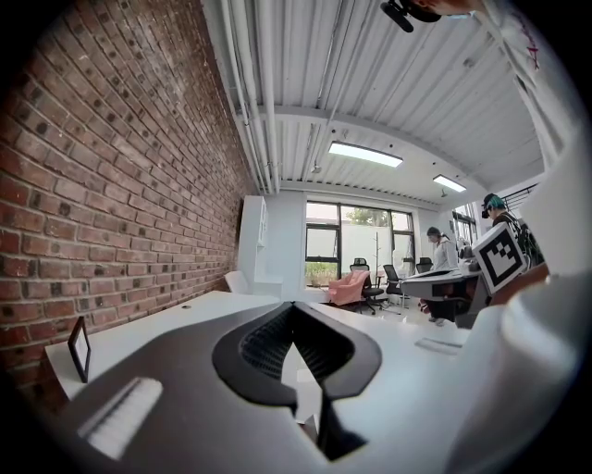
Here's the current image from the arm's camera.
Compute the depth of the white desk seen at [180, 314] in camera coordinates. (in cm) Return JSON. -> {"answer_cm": 57.6}
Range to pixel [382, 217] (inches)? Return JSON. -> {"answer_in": 147.4}
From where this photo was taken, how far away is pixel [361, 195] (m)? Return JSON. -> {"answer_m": 3.389}
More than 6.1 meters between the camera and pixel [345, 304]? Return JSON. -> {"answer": false}
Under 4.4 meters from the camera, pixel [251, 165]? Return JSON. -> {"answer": true}
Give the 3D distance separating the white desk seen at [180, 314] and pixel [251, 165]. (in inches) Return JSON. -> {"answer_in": 89.0}
